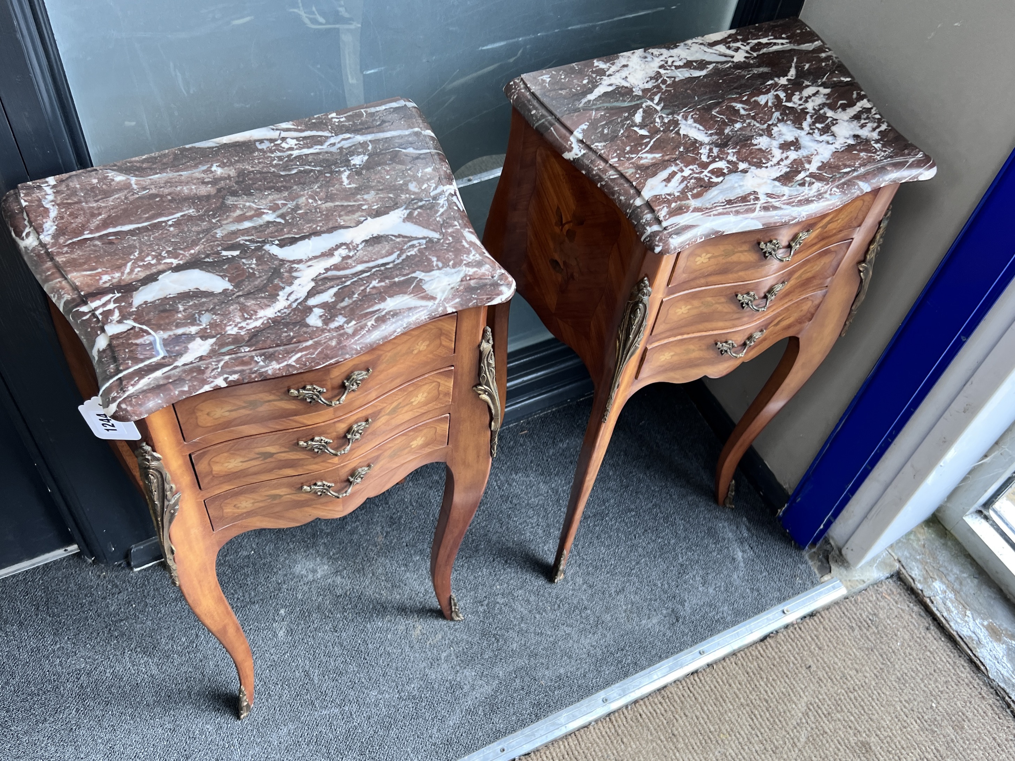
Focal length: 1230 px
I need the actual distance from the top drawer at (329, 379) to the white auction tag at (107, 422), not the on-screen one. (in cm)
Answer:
24 centimetres.
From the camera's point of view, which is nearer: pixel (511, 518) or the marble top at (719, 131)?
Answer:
The marble top at (719, 131).
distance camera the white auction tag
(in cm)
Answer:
129 centimetres.
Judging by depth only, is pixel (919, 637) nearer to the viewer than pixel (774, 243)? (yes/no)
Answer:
No.
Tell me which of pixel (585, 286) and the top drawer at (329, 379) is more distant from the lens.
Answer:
Pixel (585, 286).
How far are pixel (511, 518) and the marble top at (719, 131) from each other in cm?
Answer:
77 centimetres.
